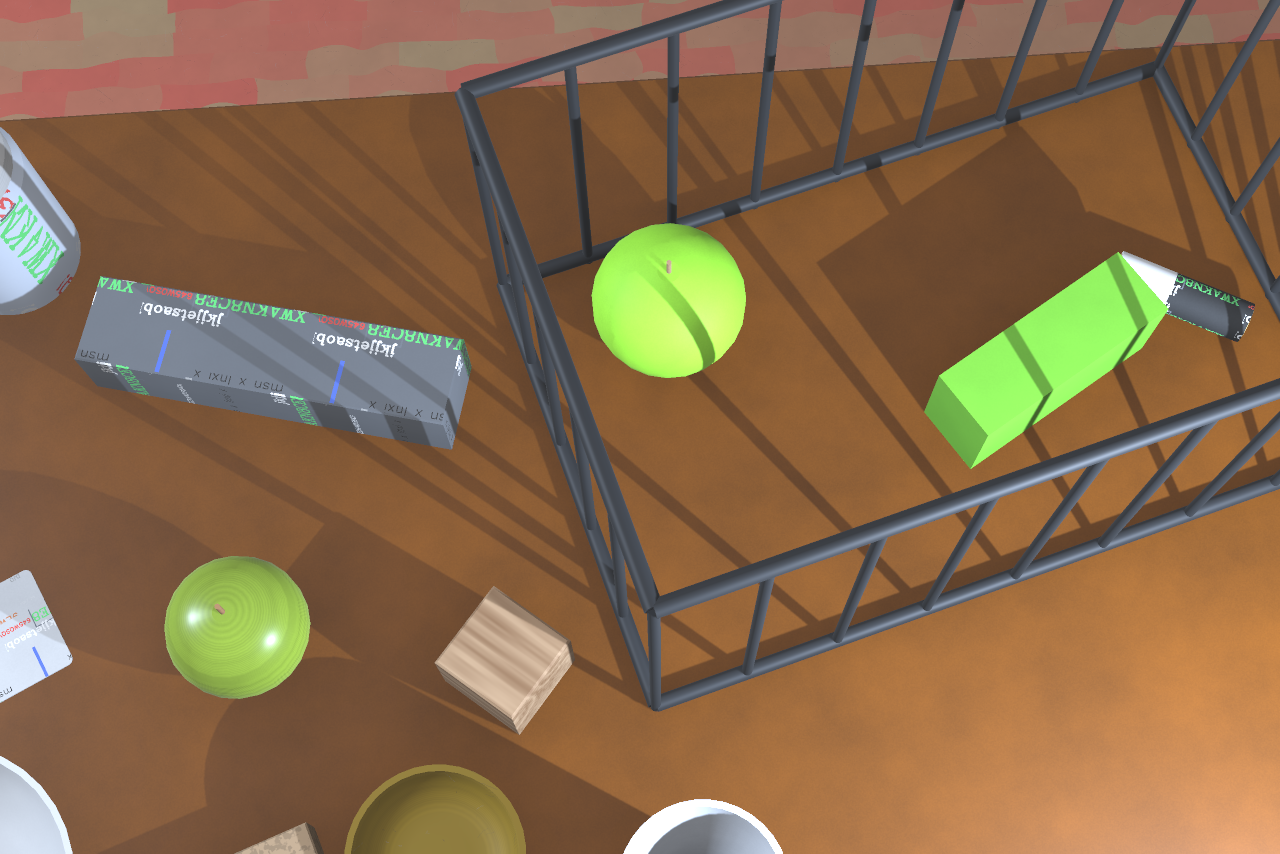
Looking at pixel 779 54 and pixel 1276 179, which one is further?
pixel 779 54

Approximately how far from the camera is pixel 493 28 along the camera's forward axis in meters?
2.021

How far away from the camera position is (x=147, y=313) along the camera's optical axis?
86.7 centimetres

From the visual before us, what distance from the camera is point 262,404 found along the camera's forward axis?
0.871 meters

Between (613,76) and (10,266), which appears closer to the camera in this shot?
(10,266)

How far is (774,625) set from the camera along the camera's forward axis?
851 millimetres

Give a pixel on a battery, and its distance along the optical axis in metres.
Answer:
(1195,299), 0.882 metres

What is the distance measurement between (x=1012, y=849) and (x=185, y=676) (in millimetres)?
388

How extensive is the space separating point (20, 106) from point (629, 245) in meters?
1.367

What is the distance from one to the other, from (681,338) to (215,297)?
232 mm

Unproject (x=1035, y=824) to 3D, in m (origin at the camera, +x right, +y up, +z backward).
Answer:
(0.183, -0.184, -0.818)

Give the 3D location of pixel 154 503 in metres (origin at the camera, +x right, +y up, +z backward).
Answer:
(-0.240, -0.038, -0.875)

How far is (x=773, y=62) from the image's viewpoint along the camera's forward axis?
787 millimetres

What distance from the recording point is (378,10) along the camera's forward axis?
2030 millimetres

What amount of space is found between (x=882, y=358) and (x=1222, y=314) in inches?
6.66

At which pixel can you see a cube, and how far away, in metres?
[506, 660], 0.802 metres

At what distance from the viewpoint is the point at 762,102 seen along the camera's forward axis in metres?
0.820

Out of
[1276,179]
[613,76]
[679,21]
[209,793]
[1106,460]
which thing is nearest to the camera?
[1106,460]

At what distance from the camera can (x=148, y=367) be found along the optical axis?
2.812ft
